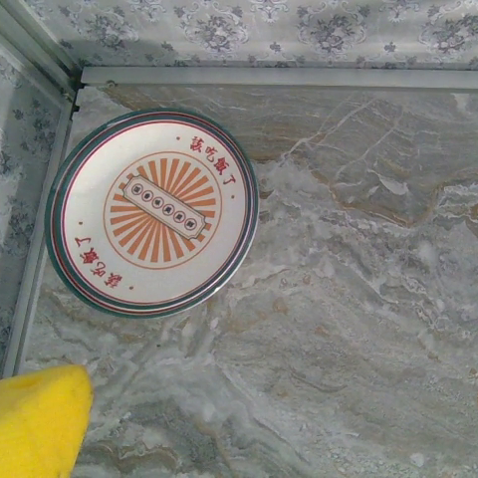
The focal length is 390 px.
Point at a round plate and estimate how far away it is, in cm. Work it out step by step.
Location: (152, 204)
Edges: (47, 213), (257, 213)
Size in the image = 257 - 47 = 210 px
True size: about 19.5 cm
Distance from the camera = focal length * true size / size in the image = 390 * 19.5 / 210 = 36.2 cm
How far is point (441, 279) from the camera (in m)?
0.35
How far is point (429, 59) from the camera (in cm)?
40.0
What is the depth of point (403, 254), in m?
0.35
